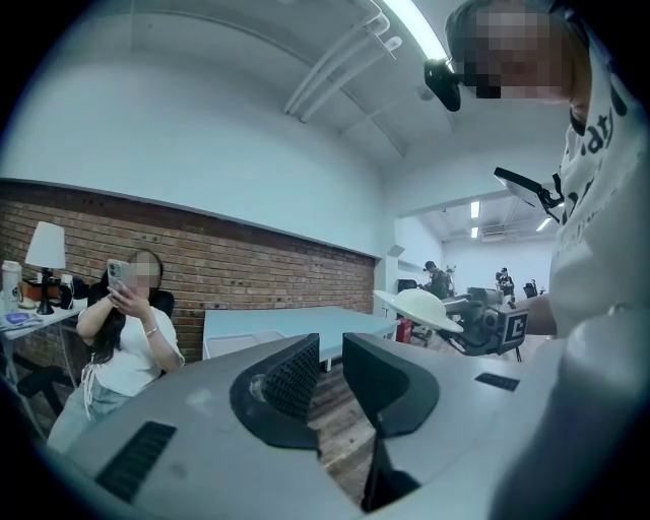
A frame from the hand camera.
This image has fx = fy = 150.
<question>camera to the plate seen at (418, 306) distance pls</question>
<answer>About 8.1 inches.</answer>
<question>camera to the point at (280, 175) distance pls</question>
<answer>About 48.7 inches.</answer>
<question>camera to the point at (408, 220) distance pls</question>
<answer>About 120.8 inches.</answer>
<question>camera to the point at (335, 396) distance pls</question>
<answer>About 42.8 inches.</answer>
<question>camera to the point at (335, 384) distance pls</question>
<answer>About 50.1 inches.</answer>
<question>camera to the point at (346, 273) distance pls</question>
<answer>About 74.7 inches.</answer>
